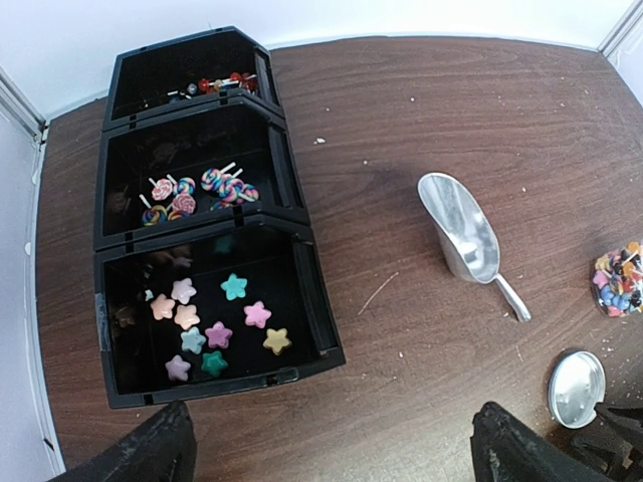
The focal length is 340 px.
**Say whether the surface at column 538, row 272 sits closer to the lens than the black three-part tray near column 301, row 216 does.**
no

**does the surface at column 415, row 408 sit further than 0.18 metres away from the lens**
yes

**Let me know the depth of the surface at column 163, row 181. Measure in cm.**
The estimated depth of the surface at column 163, row 181 from the camera is 32.1 centimetres.

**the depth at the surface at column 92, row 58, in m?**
The surface at column 92, row 58 lies at roughly 0.324 metres from the camera.

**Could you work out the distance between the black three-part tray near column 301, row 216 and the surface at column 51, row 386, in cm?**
The segment joining the black three-part tray near column 301, row 216 and the surface at column 51, row 386 has a length of 31.9 centimetres.

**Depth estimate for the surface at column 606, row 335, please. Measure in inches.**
The distance between the lens and the surface at column 606, row 335 is 12.3 inches.

